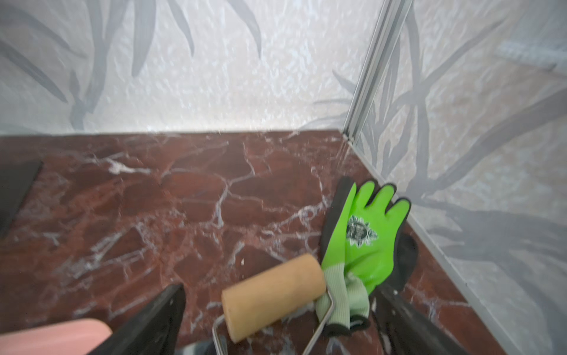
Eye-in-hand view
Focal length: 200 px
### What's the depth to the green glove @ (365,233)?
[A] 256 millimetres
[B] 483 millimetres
A

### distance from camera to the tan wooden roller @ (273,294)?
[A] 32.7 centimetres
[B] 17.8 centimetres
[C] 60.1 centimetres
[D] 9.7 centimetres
B

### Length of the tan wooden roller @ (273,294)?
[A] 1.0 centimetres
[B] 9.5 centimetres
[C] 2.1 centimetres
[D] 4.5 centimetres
B

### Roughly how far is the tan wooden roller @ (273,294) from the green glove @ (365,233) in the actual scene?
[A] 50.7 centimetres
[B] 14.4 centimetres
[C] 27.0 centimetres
B

